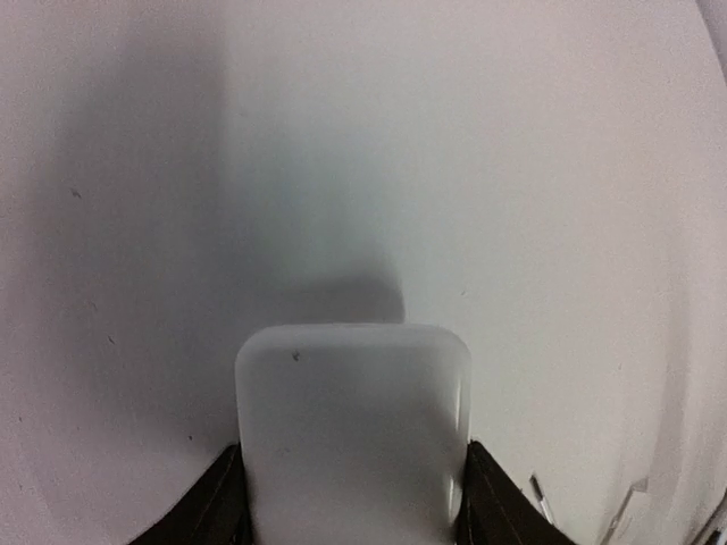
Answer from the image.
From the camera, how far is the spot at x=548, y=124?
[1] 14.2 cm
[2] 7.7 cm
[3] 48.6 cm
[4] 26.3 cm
1
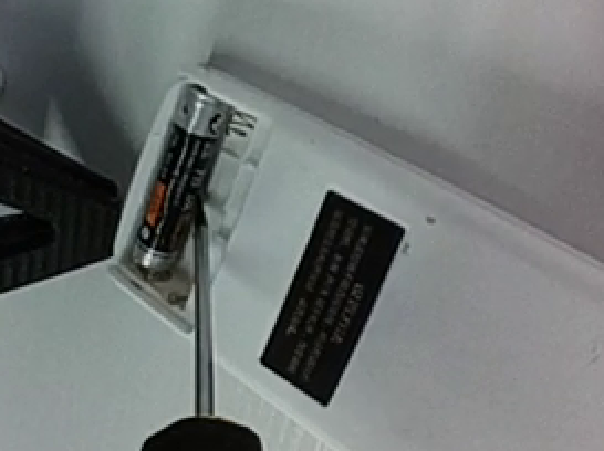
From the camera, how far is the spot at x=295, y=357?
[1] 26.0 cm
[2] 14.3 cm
2
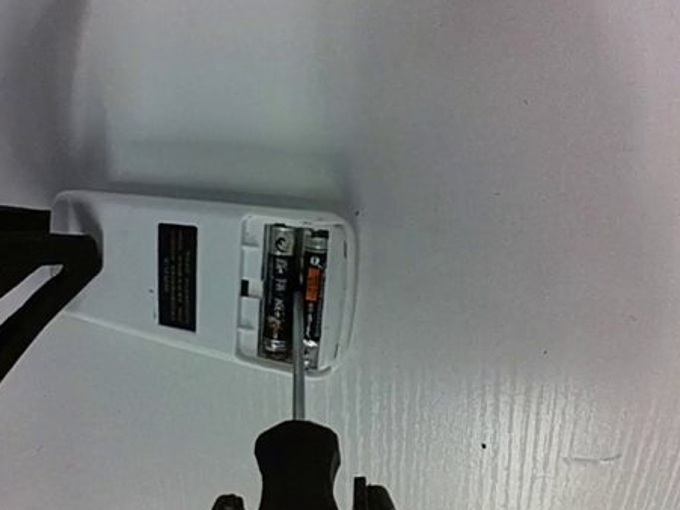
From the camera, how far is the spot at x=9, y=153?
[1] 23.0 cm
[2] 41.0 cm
1
